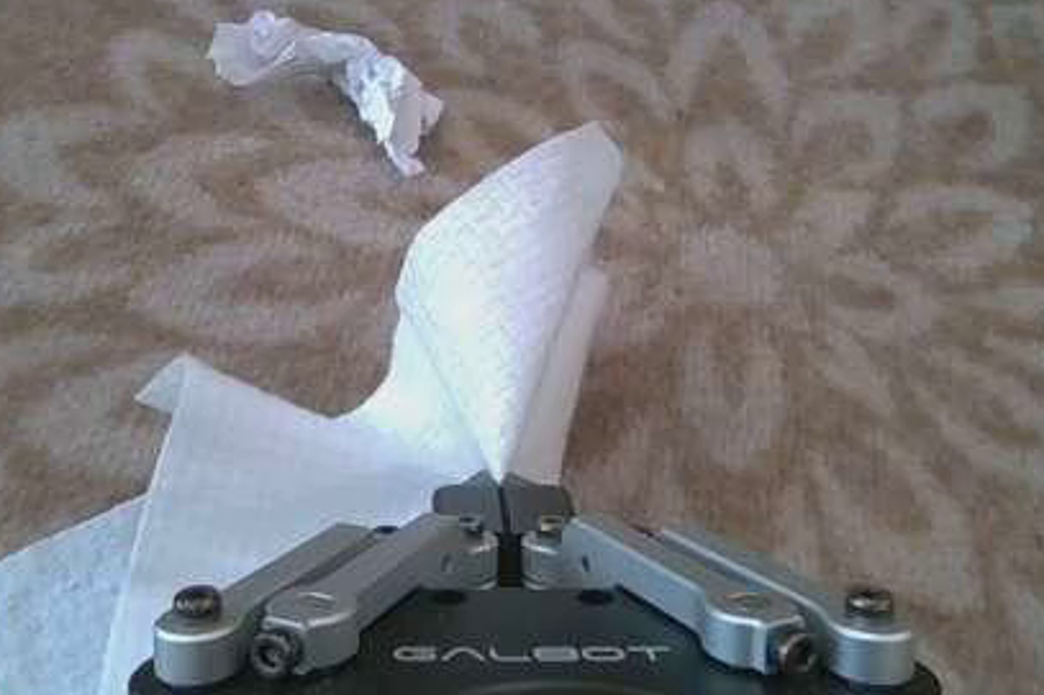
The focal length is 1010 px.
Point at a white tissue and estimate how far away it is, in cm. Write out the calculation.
Location: (273, 47)
Edges: (227, 23), (429, 129)
Span in pixels = √((429 − 227)² + (129 − 23)²) = 228 px
Real span ≈ 7.4 cm
Distance from the camera = focal length × real span ÷ span in pixels = 1010 × 7.4 ÷ 228 = 32.8 cm
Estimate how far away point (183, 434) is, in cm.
24.4
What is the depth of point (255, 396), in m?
0.252
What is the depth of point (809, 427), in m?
0.270
